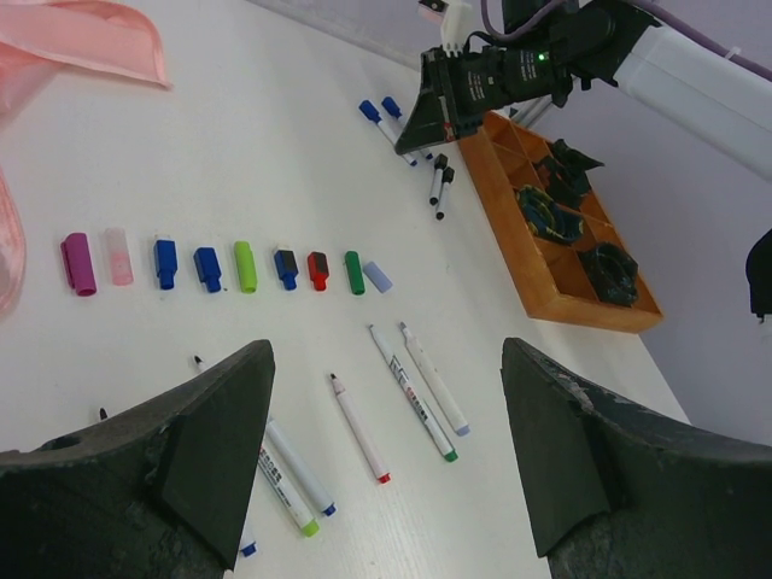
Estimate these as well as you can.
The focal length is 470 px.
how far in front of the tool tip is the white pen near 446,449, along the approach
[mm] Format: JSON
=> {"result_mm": 60}
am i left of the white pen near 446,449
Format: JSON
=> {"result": true}
